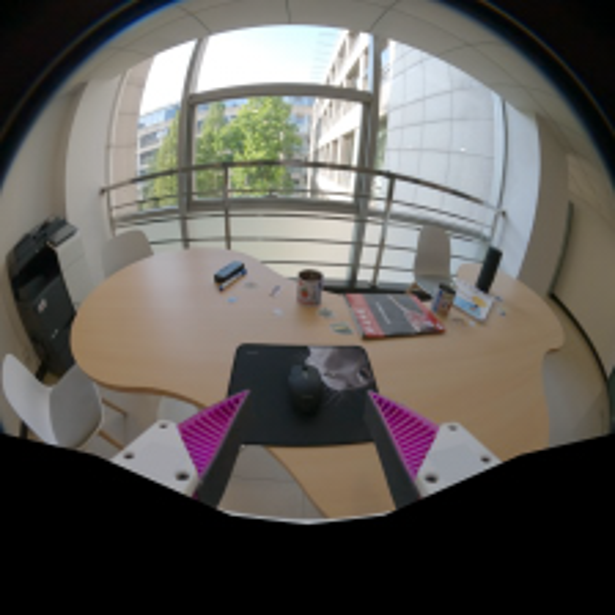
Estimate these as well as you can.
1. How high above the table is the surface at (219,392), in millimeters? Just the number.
0
